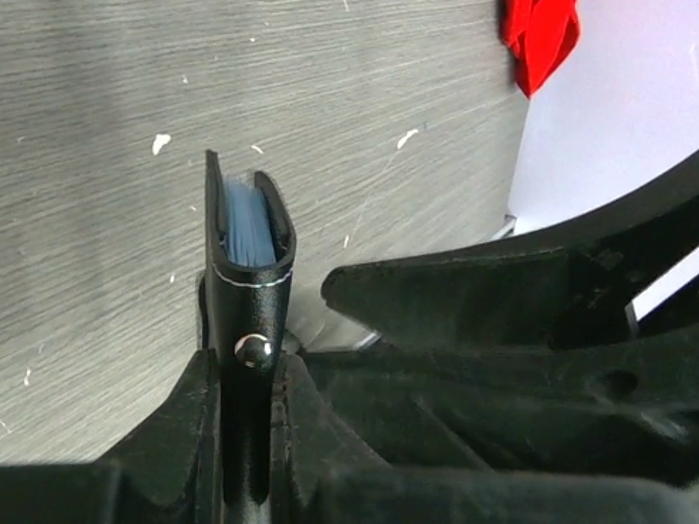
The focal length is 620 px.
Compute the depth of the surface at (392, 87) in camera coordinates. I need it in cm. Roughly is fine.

~40 centimeters

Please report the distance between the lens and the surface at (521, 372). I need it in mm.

~146 millimeters

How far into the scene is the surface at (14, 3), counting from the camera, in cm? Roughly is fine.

~17 centimeters

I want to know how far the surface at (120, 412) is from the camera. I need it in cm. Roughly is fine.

~27 centimeters

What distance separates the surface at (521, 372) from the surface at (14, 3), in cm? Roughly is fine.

~18 centimeters

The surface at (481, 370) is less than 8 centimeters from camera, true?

No

